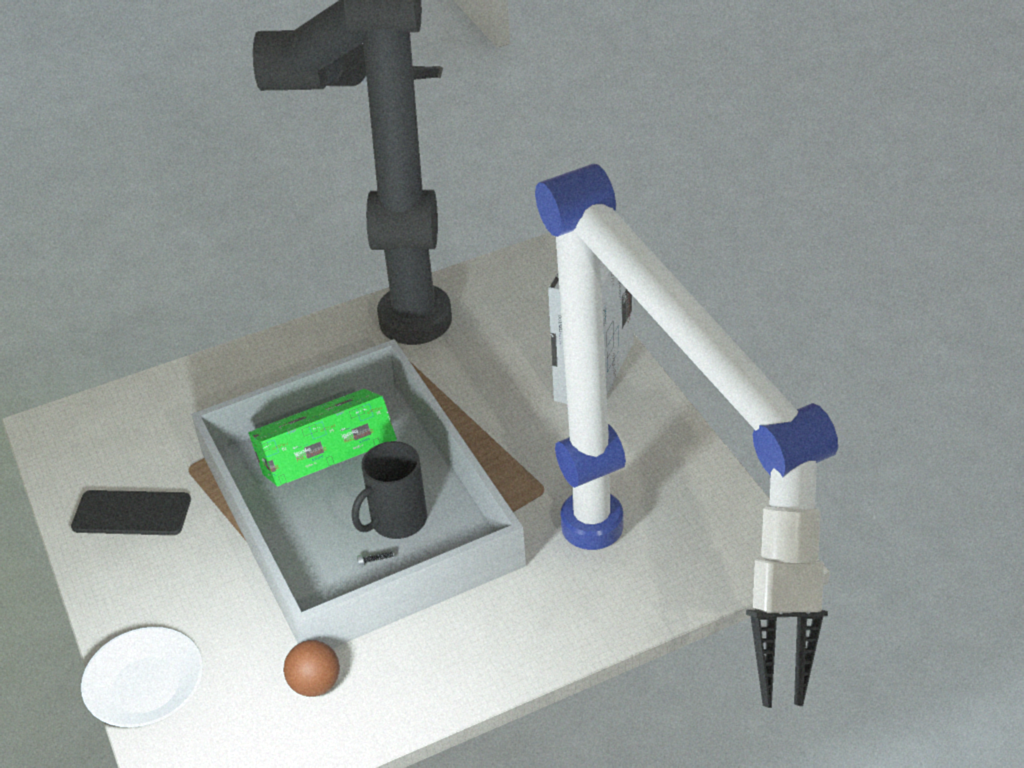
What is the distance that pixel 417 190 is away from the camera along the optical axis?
2.16 meters

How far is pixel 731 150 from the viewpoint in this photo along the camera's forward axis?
3735 mm

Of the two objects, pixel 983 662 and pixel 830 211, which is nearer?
pixel 983 662

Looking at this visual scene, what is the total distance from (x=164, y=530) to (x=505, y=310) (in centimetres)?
61.4

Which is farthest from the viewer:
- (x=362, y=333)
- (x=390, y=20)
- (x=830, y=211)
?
(x=830, y=211)

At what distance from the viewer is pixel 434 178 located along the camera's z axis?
146.42 inches

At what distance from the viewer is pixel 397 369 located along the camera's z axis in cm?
219.8

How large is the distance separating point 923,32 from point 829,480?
5.354 feet

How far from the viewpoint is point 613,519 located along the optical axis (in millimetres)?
1986

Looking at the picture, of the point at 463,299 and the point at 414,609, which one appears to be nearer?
the point at 414,609

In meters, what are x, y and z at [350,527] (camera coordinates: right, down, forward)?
(-0.211, 0.188, 2.041)

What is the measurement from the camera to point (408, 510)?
1992mm

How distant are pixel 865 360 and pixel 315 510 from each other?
59.20 inches

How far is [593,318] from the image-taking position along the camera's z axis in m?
1.76

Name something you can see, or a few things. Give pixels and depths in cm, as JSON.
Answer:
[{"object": "mug", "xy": [395, 499], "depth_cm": 197.0}, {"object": "box", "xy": [322, 436], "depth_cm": 204.5}]

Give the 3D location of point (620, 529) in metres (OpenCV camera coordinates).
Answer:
(0.139, 0.186, 1.997)

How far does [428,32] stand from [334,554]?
2481 mm

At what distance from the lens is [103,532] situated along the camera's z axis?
2.06m
